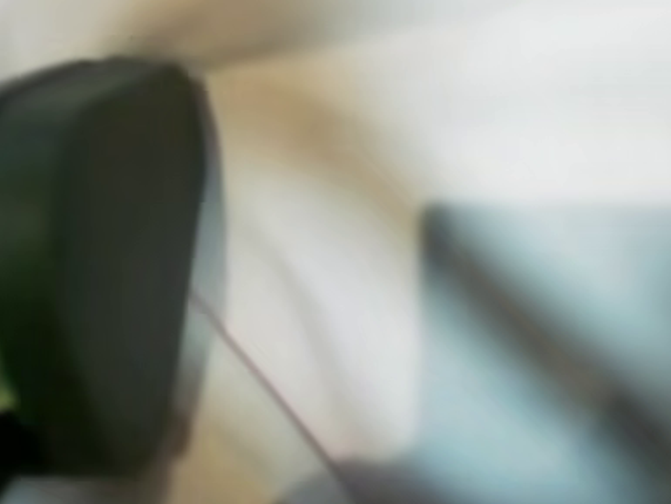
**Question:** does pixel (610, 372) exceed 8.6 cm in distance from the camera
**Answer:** Yes

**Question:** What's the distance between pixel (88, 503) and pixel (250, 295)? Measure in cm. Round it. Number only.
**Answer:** 3

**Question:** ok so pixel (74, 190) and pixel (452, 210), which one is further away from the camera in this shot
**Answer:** pixel (452, 210)

